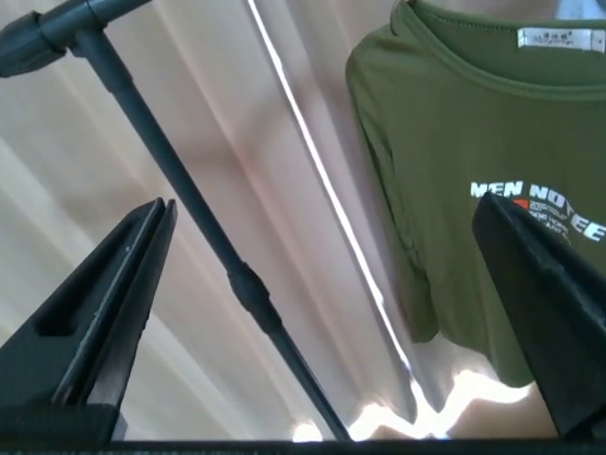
Compare the depth of the spot at pixel (x=186, y=410) and the spot at pixel (x=73, y=151). Which is farther? spot at pixel (x=186, y=410)
I'm wondering how far the spot at pixel (x=474, y=291) is from the spot at pixel (x=208, y=338). Use millimeters. Leave out the unit. 509
what depth is the spot at pixel (x=179, y=262) at
Use millimeters. Leave out the unit. 699
